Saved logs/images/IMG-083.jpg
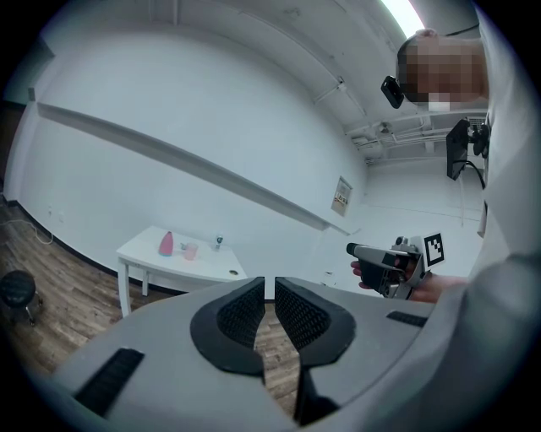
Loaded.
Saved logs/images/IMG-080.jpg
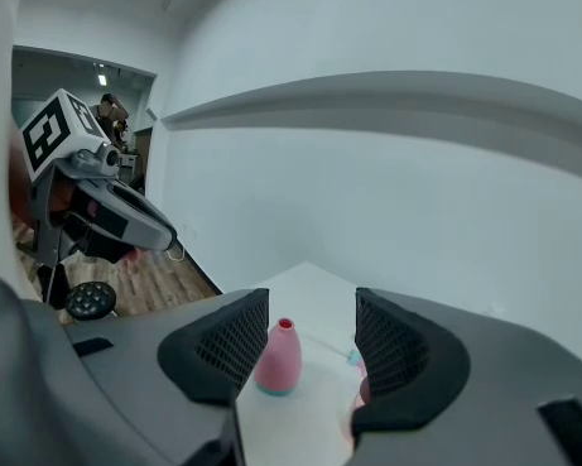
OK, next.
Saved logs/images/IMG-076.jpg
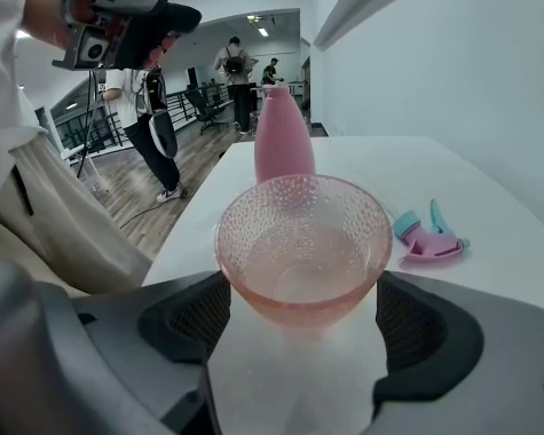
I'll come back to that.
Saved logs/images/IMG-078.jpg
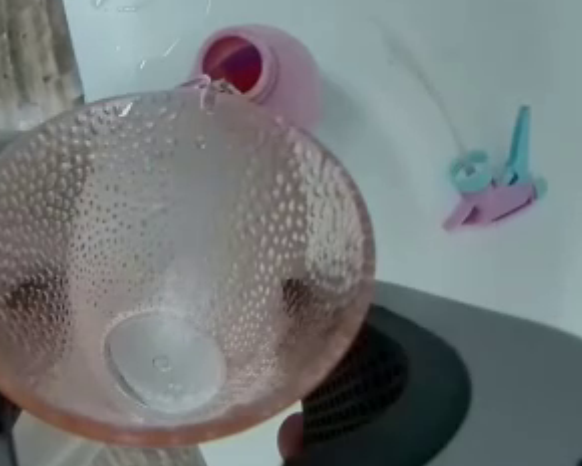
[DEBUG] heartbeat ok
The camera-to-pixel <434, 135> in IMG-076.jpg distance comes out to 0.4m.
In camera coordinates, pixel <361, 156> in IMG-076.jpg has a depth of 0.3m.
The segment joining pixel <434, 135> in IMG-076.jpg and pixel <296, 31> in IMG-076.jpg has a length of 5.6m.
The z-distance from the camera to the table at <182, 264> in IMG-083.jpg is 0.6m.
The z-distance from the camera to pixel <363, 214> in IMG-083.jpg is 2.1m.
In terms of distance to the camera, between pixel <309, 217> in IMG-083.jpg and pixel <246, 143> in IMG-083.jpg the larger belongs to pixel <309, 217> in IMG-083.jpg.
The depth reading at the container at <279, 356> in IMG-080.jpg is 0.3m.
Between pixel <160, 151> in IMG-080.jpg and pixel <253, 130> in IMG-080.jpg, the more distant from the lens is pixel <160, 151> in IMG-080.jpg.
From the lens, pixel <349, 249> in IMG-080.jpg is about 0.7m away.
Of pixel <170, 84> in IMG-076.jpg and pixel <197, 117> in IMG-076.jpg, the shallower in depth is pixel <197, 117> in IMG-076.jpg.
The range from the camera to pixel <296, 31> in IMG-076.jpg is 3.1m.
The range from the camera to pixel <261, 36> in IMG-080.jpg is 0.7m.
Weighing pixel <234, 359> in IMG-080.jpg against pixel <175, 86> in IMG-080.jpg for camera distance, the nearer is pixel <234, 359> in IMG-080.jpg.
